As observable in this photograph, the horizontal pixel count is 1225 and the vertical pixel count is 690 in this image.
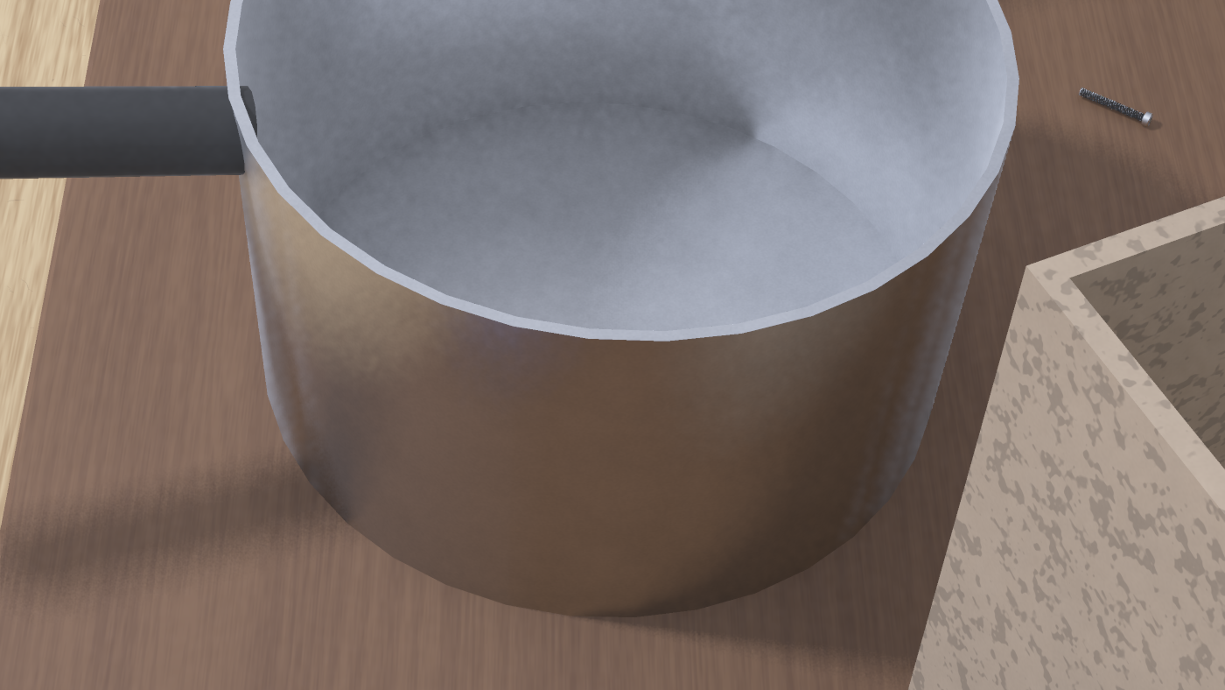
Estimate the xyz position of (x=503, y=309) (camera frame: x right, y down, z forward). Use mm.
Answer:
(-32, -10, 680)

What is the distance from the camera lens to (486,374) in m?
0.55

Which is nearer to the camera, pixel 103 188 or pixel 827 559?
pixel 827 559

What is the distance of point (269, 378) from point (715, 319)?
131 mm

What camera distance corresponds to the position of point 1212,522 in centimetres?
37.7

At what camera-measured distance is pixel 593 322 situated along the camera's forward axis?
67.9 centimetres

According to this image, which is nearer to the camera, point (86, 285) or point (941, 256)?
point (941, 256)

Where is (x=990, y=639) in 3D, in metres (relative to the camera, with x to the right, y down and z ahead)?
(0.075, 0.058, 0.464)

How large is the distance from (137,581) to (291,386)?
0.07 metres

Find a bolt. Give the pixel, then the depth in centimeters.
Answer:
(1117, 107), 75.2 centimeters

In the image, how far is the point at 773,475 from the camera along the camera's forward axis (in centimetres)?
58.3

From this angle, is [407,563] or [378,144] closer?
[407,563]

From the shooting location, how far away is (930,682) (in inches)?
19.55

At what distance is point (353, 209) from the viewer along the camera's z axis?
0.70 metres

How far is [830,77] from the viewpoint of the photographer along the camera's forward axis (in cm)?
69.6

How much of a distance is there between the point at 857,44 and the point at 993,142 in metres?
0.09

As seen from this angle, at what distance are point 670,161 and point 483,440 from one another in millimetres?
182

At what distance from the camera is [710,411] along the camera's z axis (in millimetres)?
553
